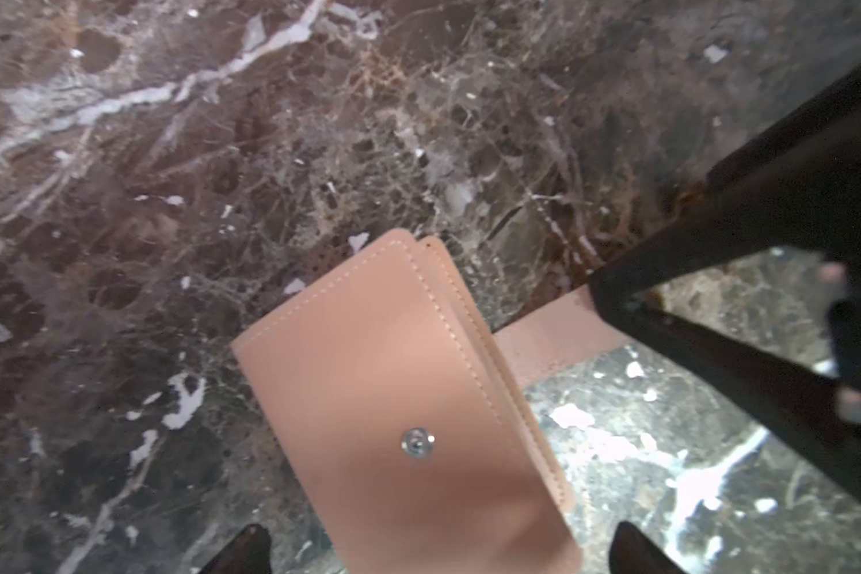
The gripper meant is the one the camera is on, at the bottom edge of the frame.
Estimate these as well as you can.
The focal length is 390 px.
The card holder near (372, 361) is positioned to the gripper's left.
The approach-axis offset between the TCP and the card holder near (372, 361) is 33 millimetres.
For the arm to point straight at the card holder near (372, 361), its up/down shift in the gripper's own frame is 29 millimetres up.
